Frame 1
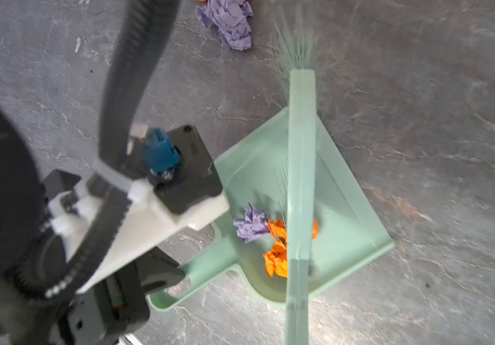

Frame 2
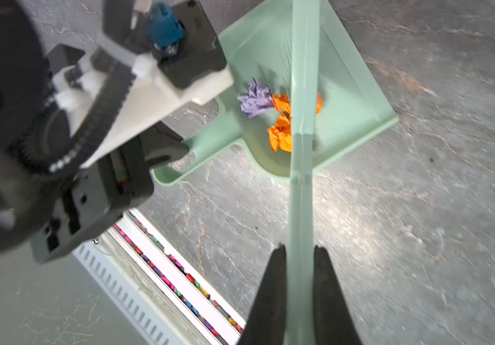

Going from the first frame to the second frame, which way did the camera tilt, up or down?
down
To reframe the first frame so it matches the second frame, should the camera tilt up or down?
down
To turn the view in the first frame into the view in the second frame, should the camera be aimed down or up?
down
